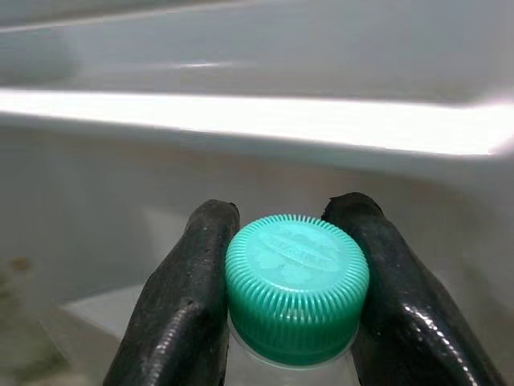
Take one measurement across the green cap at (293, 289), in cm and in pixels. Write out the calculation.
Physical span ≈ 2.8 cm
Edges: (228, 289), (366, 289)
Span in the image = 366 - 228 = 138 px
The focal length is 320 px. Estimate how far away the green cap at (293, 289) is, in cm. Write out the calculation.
Distance from the camera = focal length * physical span / span in the image = 320 * 2.8 / 138 = 6.5 cm
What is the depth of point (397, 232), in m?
0.074
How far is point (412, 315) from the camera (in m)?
0.058
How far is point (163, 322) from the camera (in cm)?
5.5
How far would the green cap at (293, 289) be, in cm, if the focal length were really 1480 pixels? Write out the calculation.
Distance from the camera = focal length * physical span / span in the image = 1480 * 2.8 / 138 = 30.0 cm
